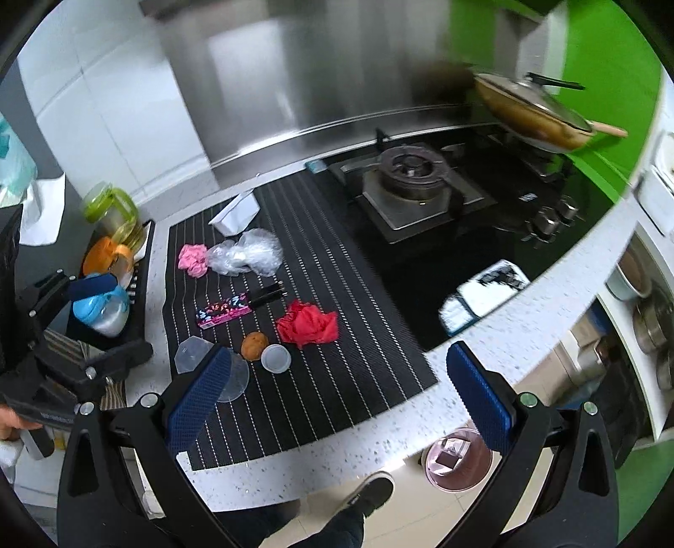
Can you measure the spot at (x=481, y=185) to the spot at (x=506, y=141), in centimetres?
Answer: around 26 cm
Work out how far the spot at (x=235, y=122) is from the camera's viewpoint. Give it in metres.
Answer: around 0.40 m
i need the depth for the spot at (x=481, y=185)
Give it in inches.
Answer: around 16 in
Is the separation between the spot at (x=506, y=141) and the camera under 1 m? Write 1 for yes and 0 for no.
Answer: 1
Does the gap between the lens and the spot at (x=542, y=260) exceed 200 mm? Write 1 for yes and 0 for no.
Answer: 1
